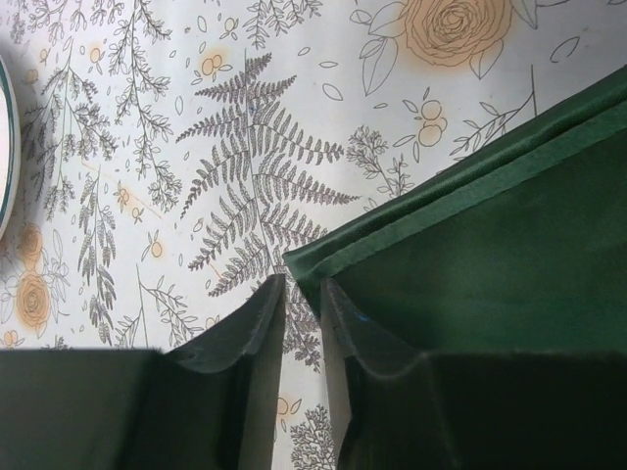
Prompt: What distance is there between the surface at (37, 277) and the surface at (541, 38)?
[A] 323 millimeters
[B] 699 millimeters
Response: A

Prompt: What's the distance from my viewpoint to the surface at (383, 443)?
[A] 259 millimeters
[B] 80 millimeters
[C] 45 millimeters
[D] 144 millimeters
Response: C

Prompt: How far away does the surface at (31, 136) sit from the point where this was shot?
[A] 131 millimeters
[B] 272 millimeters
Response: B

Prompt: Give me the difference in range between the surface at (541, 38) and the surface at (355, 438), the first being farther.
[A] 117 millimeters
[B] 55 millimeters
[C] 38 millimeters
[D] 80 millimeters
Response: D

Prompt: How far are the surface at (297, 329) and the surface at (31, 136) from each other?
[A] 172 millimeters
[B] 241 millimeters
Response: B

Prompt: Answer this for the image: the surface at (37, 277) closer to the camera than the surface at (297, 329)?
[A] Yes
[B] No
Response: B

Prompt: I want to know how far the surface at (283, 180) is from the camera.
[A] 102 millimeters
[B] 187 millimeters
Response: B

